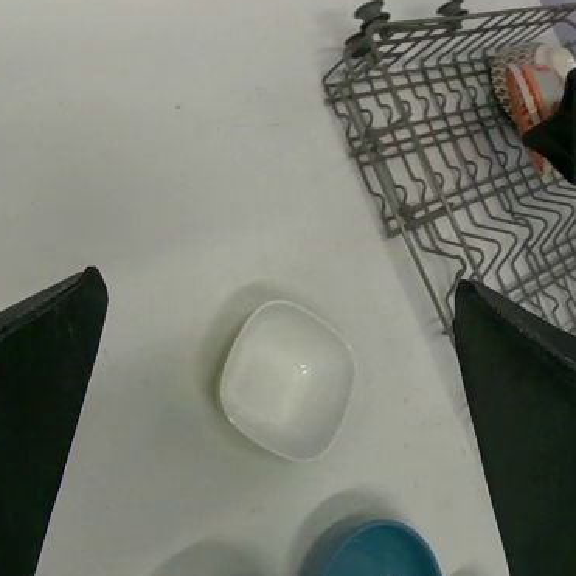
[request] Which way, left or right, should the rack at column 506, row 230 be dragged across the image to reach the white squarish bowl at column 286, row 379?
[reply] Left
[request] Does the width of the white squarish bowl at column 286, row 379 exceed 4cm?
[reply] Yes
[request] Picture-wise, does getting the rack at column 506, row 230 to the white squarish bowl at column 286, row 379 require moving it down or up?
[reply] Down
